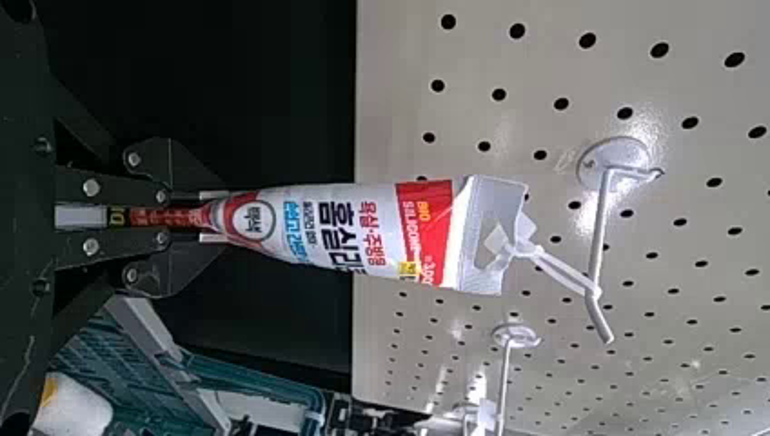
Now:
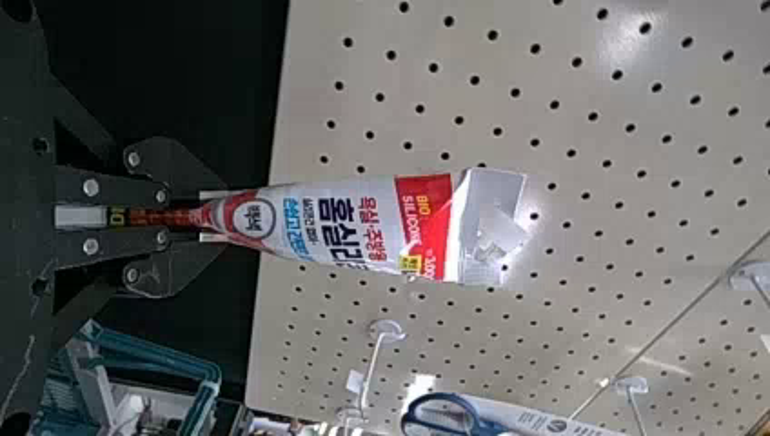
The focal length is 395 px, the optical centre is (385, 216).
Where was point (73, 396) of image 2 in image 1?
[183, 407]
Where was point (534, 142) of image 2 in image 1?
out of view
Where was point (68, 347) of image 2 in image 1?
[163, 373]
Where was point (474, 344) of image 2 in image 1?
[637, 351]
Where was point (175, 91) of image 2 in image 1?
[220, 67]
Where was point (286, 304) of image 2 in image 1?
[389, 309]
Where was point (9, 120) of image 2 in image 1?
on the gripper
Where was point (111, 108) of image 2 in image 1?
[154, 100]
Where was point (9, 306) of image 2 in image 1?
on the gripper
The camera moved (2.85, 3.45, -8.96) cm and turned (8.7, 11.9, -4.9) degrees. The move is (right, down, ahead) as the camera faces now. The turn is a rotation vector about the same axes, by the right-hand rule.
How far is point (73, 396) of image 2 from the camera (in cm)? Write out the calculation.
Match in image 1: (183, 407)
Lens distortion: small
Corrected for the turn = (183, 407) rotated by (-8.7, -11.9, 4.9) degrees = (13, 500)
Parallax in y = 500 - 396 = 104 px
Pixels from centre = 500 - 216 = 284 px
Depth = (focal length * move down - pixels from centre * move ahead) / parallax = (395 * 3.45 - 284 * (-8.96)) / 104 = (1362.75 - (-2544.64)) / 104 = 3907.39 / 104 = 37.6 cm
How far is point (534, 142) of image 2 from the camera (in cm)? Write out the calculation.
Match in image 1: out of view, so can't triangulate
Depth ≈ 28.6 cm
